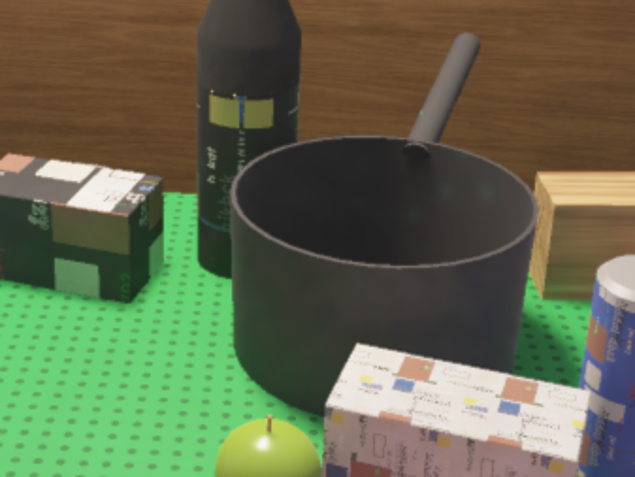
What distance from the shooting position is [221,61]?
89.0 cm

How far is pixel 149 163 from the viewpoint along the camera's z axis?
55.72 inches

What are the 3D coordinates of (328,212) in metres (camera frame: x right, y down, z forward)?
(0.008, -0.020, 0.950)

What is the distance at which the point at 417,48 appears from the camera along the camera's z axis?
4.362ft

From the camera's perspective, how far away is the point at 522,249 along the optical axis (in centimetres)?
80.3

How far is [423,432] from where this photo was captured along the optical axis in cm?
69.3

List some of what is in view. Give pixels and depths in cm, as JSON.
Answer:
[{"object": "bottle", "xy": [240, 93], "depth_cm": 89.7}, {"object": "block", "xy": [611, 227], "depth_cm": 93.7}, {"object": "box", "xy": [455, 453], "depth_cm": 69.3}]

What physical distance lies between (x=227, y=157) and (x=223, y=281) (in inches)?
3.99

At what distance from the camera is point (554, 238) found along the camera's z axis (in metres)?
0.938

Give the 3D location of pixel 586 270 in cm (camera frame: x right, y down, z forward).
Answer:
(19.5, 2.3, 95.3)

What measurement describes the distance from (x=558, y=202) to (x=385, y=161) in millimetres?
126

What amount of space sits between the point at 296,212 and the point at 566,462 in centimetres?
32.6

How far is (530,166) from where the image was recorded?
1380 mm

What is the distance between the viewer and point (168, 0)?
1327mm
